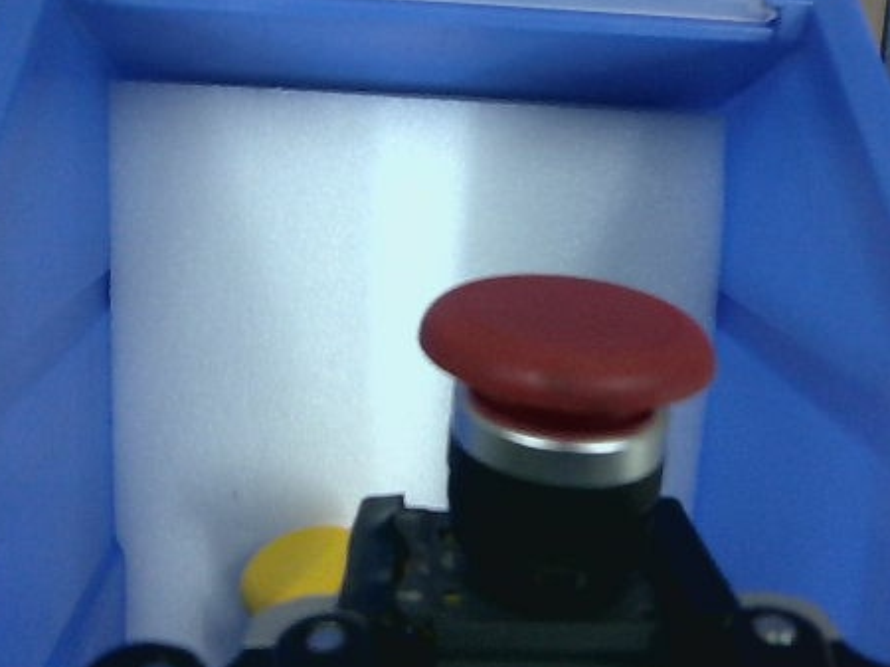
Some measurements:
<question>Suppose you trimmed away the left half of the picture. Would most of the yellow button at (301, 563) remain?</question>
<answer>no</answer>
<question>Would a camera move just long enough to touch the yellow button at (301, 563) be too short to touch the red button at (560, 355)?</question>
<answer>no</answer>
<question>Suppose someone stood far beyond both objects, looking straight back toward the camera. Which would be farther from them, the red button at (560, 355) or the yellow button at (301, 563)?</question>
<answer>the red button</answer>
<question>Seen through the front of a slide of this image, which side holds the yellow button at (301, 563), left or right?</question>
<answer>left</answer>
